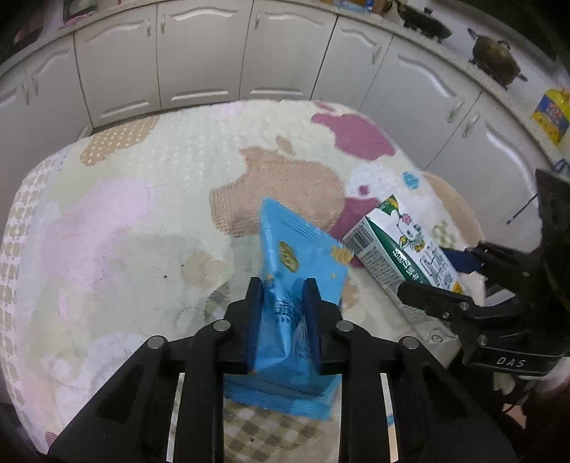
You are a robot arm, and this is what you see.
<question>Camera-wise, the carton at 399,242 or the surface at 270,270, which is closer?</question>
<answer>That would be the surface at 270,270.</answer>
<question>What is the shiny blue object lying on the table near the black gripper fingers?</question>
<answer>It is a blue packet or bag.</answer>
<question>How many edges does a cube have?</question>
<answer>A cube has twelve edges.</answer>
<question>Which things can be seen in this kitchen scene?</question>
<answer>There is a table with a patterned cover, a blue packet, a printed carton, black gripper parts, white cabinets, and some pans on a counter.</answer>
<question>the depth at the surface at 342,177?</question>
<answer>Looks like 22.3 cm.</answer>
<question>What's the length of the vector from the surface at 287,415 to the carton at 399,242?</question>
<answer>13.8 cm or so.</answer>
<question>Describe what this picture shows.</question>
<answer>A black gripper reaches toward a blue packet on a table with a patterned cover, while another black gripper is next to a printed carton and white kitchen cabinets stand behind.</answer>
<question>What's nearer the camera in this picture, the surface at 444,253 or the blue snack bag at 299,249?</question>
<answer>Looks like the blue snack bag at 299,249.</answer>
